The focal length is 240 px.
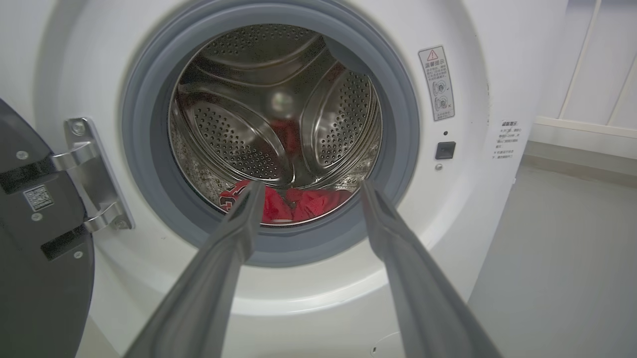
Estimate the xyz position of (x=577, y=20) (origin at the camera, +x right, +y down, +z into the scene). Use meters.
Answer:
(1.325, -0.769, 1.152)

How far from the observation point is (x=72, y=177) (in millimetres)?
245

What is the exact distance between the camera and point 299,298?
1.289 ft

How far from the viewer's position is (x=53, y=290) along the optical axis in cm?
22.8

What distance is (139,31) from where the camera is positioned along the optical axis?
0.722 ft

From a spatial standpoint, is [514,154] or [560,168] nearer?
[514,154]

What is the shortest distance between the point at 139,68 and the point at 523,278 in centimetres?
96.1

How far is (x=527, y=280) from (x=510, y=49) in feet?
2.371

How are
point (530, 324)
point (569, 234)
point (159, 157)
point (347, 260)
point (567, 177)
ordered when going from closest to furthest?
point (159, 157) < point (347, 260) < point (530, 324) < point (569, 234) < point (567, 177)

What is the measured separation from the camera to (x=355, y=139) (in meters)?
0.698

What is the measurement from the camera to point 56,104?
23.5 centimetres

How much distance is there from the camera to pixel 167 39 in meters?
0.224

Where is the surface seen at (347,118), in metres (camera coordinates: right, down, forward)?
(0.083, -0.144, 0.671)

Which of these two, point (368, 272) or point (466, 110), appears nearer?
point (466, 110)

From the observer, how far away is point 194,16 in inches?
8.58

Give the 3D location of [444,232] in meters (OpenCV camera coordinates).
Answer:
(0.178, 0.086, 0.339)

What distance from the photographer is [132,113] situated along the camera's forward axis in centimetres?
25.0

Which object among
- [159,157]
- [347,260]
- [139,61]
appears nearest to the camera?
[139,61]

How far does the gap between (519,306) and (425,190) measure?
560 mm

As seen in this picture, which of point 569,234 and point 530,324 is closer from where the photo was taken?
point 530,324

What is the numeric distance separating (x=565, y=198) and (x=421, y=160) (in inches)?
44.84

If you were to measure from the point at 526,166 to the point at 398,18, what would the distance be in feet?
4.694

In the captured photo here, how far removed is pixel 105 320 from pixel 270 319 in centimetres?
24.7
